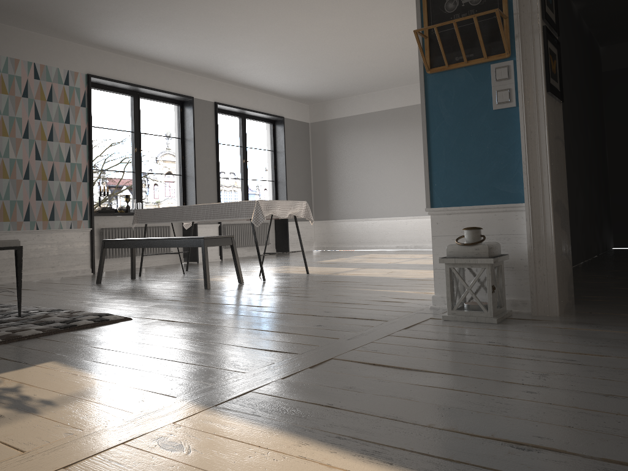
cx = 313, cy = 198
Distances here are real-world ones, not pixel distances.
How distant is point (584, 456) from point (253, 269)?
18.7ft

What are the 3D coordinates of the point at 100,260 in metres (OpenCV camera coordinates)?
(-2.24, 0.65, 5.67)

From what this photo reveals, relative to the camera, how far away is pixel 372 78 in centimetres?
934

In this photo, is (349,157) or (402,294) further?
(349,157)

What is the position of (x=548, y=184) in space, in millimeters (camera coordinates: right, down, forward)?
(1231, -74, 2848)

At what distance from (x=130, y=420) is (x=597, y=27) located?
25.3ft

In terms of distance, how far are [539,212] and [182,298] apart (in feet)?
8.75

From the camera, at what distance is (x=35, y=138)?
653 centimetres

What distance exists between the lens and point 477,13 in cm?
310

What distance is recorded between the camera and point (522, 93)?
291 cm

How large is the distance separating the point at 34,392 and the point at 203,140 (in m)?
7.17

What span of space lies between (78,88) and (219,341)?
5.62m

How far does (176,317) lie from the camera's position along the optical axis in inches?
129

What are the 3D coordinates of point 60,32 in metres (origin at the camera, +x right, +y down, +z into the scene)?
(-3.10, -2.03, 6.63)

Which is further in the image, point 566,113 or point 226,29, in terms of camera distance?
point 226,29

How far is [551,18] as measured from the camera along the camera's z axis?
9.97ft

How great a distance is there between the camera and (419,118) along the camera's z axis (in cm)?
980

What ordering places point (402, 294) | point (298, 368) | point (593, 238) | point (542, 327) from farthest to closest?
1. point (593, 238)
2. point (402, 294)
3. point (542, 327)
4. point (298, 368)

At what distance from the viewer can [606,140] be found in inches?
315

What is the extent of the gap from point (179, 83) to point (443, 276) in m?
6.36

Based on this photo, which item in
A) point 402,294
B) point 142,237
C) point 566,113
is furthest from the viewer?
point 142,237

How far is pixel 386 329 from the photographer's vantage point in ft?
8.66
